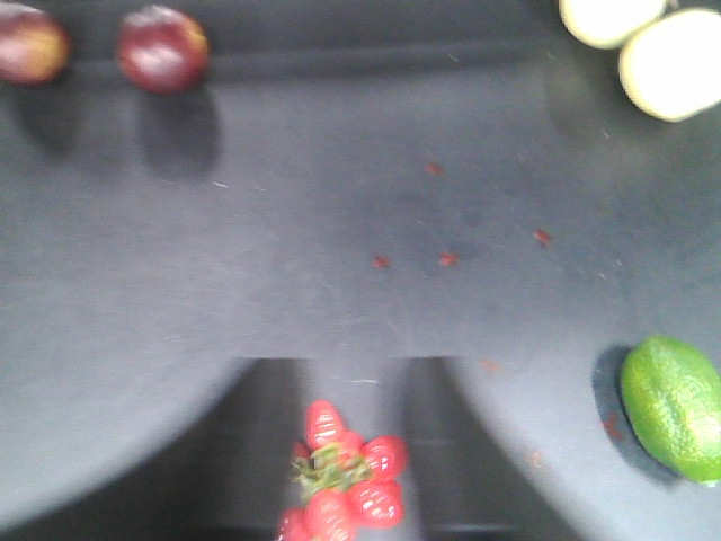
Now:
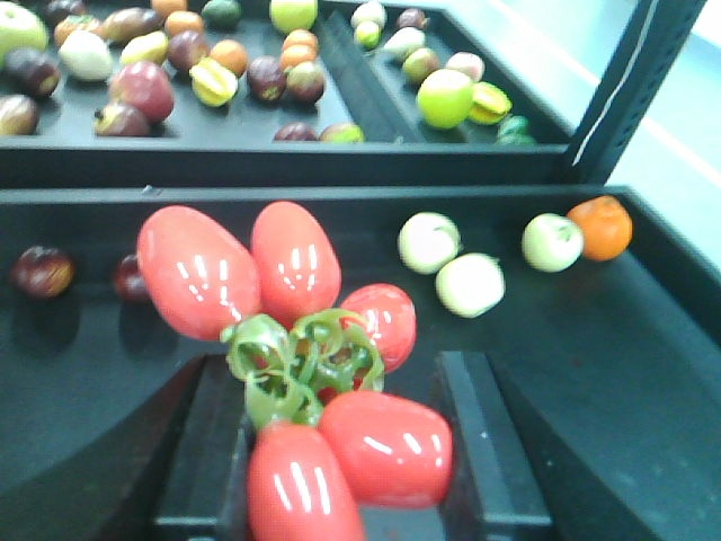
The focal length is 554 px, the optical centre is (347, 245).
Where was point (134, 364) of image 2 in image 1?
[159, 184]
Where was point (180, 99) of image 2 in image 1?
out of view
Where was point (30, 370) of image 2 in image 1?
[17, 188]
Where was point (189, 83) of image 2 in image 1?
out of view
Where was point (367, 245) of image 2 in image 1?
[507, 0]
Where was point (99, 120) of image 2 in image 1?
out of view
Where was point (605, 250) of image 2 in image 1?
out of view
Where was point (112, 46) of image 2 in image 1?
out of view
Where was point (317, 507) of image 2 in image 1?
out of view
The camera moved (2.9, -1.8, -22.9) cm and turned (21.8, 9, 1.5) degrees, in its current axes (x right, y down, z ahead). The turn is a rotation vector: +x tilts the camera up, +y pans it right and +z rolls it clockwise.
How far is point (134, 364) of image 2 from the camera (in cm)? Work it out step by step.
In image 1: (159, 184)
Lens distortion: small
With the camera's turn undone = (159, 184) rotated by (-21.8, -9, -1.5) degrees = (47, 409)
Parallax in x = 47 - 134 = -87 px
Pixels from centre = 47 - 347 = -300 px
Depth = (focal length * move right - pixels from centre * move ahead) / parallax = (554 * 2.9 - (-300) * (-22.9)) / (-87) = (1606.6 - 6870) / (-87) = -5263.4 / (-87) = 60.5 cm
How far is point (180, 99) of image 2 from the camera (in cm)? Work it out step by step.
In image 1: out of view, so can't triangulate
Depth by eye ~ 104.2 cm
